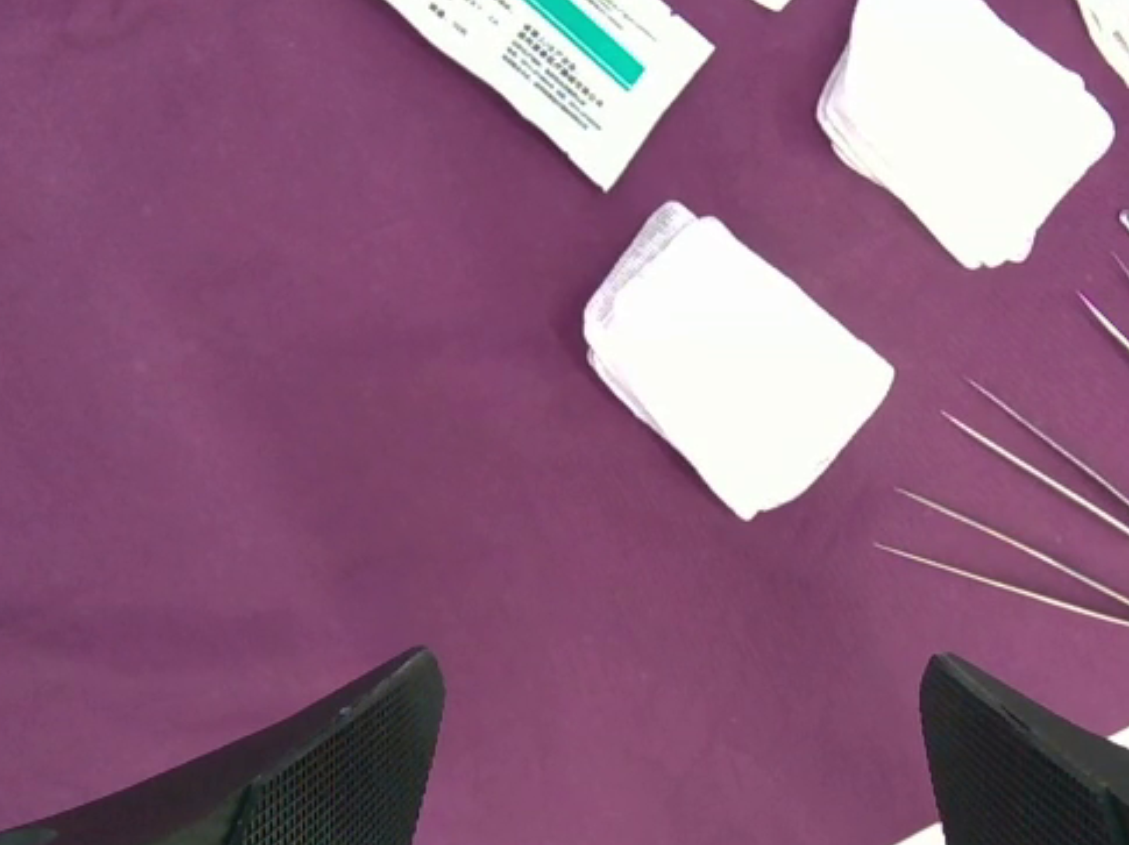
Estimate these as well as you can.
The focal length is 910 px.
**Does the cloth at pixel <720, 352> have a width larger than 5 centimetres? Answer yes or no.**
Yes

